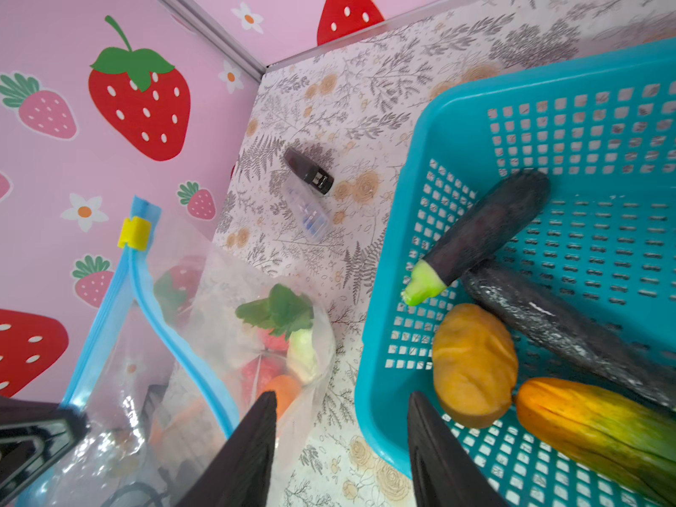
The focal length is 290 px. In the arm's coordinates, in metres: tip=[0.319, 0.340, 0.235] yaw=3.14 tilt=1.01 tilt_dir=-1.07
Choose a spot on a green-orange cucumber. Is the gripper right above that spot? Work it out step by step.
Green-orange cucumber: pixel (625, 435)
Where the gripper would land: (463, 383)
Gap right in the image ≈ 0.083 m
Gap up in the image ≈ -0.026 m
Image right, in the arm's axes = (cos(yaw), sin(yaw)) = (cos(3.14), sin(3.14)) = (-1.000, 0.002)
Image up, in the arm's axes = (-sin(yaw), cos(yaw)) = (-0.002, -1.000)
Move = gap right * image right + gap up * image up = 0.083 * (-1.000, 0.002) + (-0.026) * (-0.002, -1.000) = (-0.083, 0.026) m
New position = tip + move = (0.319, 0.340) + (-0.083, 0.026) = (0.236, 0.366) m
Distance to move = sqrt((-0.083)^2 + 0.026^2) = 0.087 m
Lined up (within 0.02 m)? 0.087 >= 0.02, so no
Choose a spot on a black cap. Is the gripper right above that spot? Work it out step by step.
Black cap: pixel (309, 170)
Where the gripper would land: (463, 383)
Gap right in the image ≈ -0.176 m
Gap up in the image ≈ 0.255 m
Image right, in the arm's axes = (cos(yaw), sin(yaw)) = (cos(3.14), sin(3.14)) = (-1.000, 0.002)
Image up, in the arm's axes = (-sin(yaw), cos(yaw)) = (-0.002, -1.000)
Move = gap right * image right + gap up * image up = -0.176 * (-1.000, 0.002) + 0.255 * (-0.002, -1.000) = (0.175, -0.255) m
New position = tip + move = (0.319, 0.340) + (0.175, -0.255) = (0.494, 0.085) m
Distance to move = sqrt(0.175^2 + (-0.255)^2) = 0.309 m
Lined up (within 0.02 m)? 0.309 >= 0.02, so no
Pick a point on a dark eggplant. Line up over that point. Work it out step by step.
Dark eggplant: pixel (485, 228)
Where the gripper would land: (463, 383)
Gap right in the image ≈ 0.033 m
Gap up in the image ≈ 0.107 m
Image right, in the arm's axes = (cos(yaw), sin(yaw)) = (cos(3.14), sin(3.14)) = (-1.000, 0.002)
Image up, in the arm's axes = (-sin(yaw), cos(yaw)) = (-0.002, -1.000)
Move = gap right * image right + gap up * image up = 0.033 * (-1.000, 0.002) + 0.107 * (-0.002, -1.000) = (-0.033, -0.107) m
New position = tip + move = (0.319, 0.340) + (-0.033, -0.107) = (0.286, 0.233) m
Distance to move = sqrt((-0.033)^2 + (-0.107)^2) = 0.112 m
Lined up already (within 0.02 m)? 0.112 >= 0.02, so no
